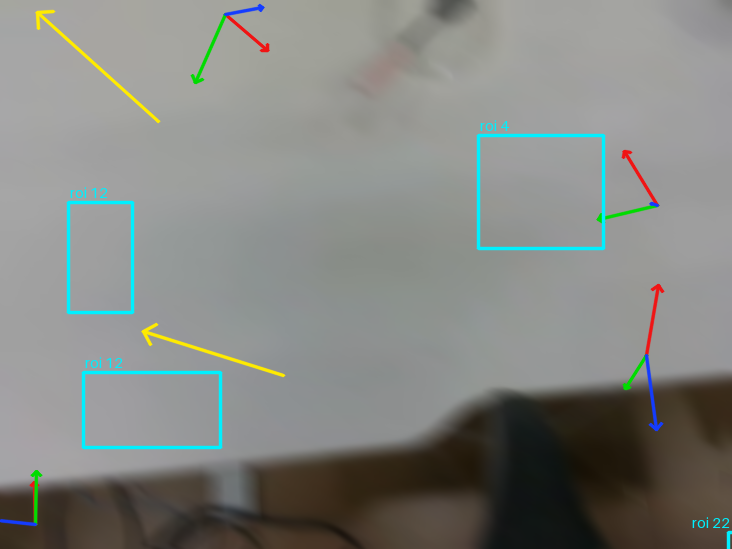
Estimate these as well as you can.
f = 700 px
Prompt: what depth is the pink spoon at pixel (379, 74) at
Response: 53.6 centimeters.

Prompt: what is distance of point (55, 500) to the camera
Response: 128.5 centimeters.

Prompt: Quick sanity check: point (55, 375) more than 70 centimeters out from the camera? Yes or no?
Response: No.

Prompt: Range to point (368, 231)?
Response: 49.8 centimeters.

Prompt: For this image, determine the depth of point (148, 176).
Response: 51.5 centimeters.

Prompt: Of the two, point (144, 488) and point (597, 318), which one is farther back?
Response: Point (144, 488).

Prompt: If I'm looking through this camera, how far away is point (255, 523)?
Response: 123.2 centimeters.

